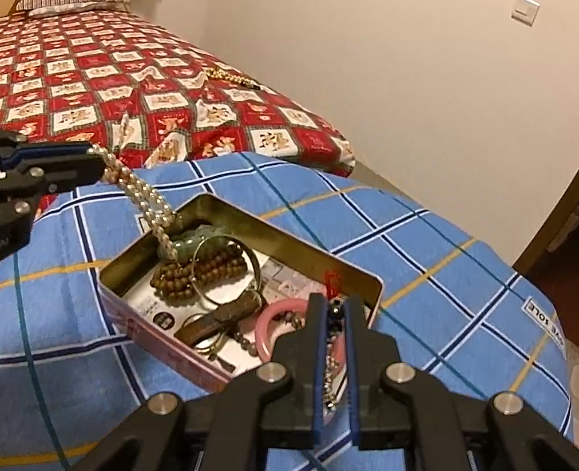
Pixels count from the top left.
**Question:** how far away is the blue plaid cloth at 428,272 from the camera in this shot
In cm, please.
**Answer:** Roughly 37.1 centimetres.

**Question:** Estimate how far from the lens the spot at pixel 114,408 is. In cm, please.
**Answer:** Roughly 20.5 centimetres.

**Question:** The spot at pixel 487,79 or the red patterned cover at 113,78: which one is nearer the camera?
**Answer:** The red patterned cover at 113,78.

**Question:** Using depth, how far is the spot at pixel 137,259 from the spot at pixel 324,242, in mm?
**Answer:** Roughly 196 millimetres.

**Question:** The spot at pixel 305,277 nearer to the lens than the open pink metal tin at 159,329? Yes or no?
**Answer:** No.

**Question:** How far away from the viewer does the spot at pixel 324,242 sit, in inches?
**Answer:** Roughly 14.9 inches.

